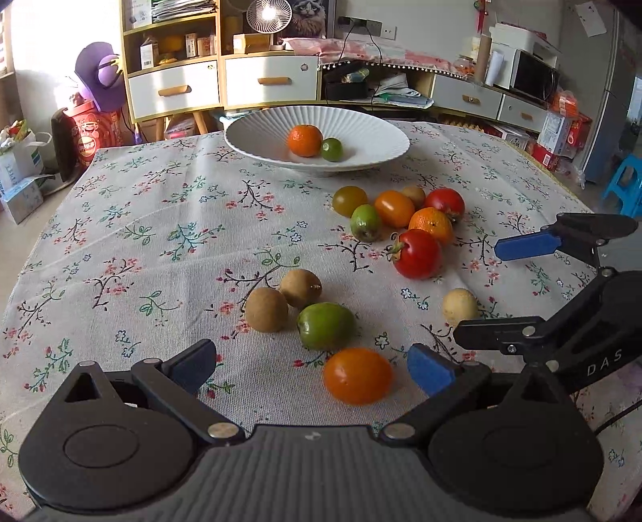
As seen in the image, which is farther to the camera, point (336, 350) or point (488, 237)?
point (488, 237)

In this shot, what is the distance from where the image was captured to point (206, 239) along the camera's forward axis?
0.232 metres

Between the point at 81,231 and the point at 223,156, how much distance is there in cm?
18.7

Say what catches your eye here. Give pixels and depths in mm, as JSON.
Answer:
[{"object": "small green fruit", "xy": [332, 149], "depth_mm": 313}, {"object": "mandarin", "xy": [304, 140], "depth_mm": 311}, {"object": "white ribbed bowl", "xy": [361, 133], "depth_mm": 354}, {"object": "orange tomato", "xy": [358, 375], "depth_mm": 137}]

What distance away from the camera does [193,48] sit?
88.6 cm

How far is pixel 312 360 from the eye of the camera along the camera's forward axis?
165mm

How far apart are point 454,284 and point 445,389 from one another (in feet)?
0.502

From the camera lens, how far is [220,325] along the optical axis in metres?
0.179

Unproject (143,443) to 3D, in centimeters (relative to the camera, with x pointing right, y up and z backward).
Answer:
(-3.6, -3.6, -4.9)

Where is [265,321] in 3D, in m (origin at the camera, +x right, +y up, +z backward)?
(-0.026, -0.026, -0.166)

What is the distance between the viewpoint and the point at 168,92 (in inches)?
34.93

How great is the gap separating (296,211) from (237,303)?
11.0cm

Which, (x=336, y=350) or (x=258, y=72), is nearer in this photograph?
(x=336, y=350)

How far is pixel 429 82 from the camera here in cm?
107.6

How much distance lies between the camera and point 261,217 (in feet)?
0.848

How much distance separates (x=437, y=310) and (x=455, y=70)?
1450 mm

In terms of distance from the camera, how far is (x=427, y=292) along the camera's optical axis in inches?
8.05

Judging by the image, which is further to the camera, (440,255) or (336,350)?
(440,255)
